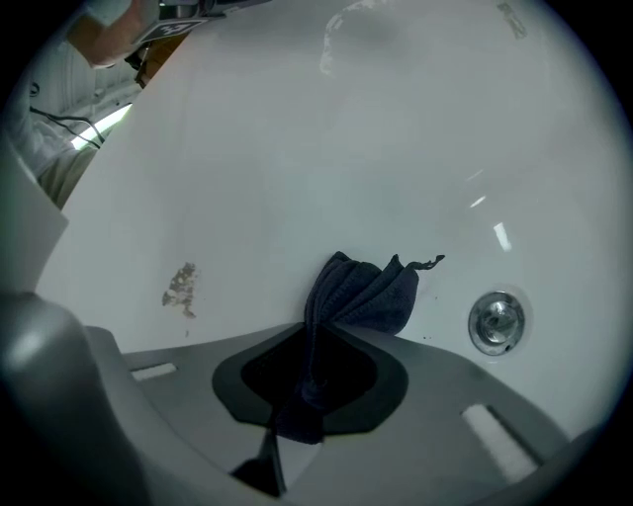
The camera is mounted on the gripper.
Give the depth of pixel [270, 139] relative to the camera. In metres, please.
About 0.107m.
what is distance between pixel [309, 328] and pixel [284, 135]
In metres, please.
About 0.159m, straight-line.
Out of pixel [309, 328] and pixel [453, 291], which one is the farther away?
Pixel [453, 291] is more distant.
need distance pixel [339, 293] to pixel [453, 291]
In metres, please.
Around 0.169m, point to point.
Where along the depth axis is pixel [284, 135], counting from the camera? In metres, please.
0.110m from the camera.
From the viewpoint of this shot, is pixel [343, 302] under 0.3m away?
yes
